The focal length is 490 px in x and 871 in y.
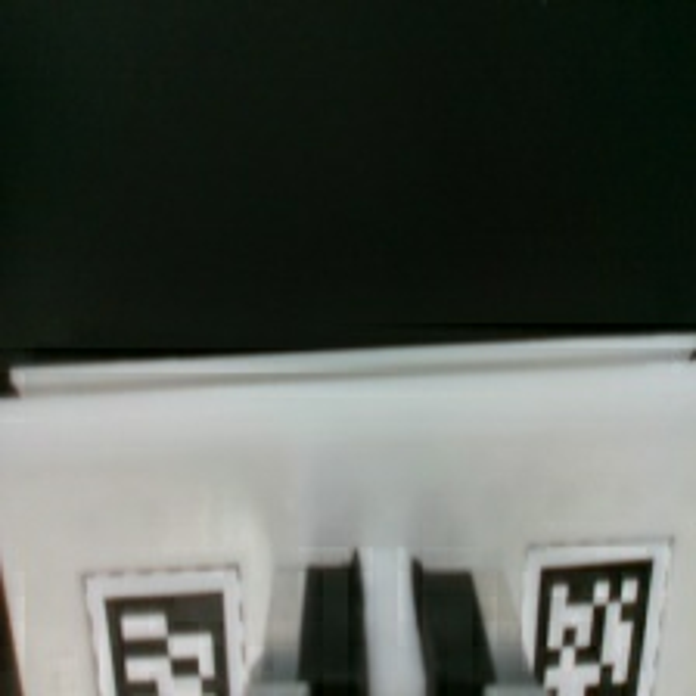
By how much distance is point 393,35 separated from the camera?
0.079 metres

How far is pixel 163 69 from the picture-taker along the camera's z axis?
0.078m

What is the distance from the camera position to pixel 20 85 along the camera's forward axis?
0.077 m

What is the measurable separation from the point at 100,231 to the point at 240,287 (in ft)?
0.076

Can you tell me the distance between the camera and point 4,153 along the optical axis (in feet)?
0.258

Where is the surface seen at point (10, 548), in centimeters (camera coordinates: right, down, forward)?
(-6.7, 2.3, 9.5)

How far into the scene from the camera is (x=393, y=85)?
8.1cm

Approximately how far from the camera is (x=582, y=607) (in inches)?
4.36

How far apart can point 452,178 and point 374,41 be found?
0.061ft

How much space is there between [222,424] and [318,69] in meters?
0.043

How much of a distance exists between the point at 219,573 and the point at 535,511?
6.7 centimetres

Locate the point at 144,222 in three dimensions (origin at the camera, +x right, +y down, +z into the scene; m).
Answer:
(-0.035, -0.011, 0.082)

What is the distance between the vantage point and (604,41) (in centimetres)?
8.2

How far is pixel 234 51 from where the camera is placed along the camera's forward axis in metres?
0.078

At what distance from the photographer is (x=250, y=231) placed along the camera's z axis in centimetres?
8.4

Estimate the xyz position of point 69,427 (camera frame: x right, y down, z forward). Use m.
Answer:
(-0.054, 0.009, 0.093)

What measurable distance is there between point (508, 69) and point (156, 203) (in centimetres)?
6.0

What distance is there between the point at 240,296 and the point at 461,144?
4.1 centimetres

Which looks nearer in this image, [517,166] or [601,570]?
[517,166]

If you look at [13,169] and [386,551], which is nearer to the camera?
[13,169]
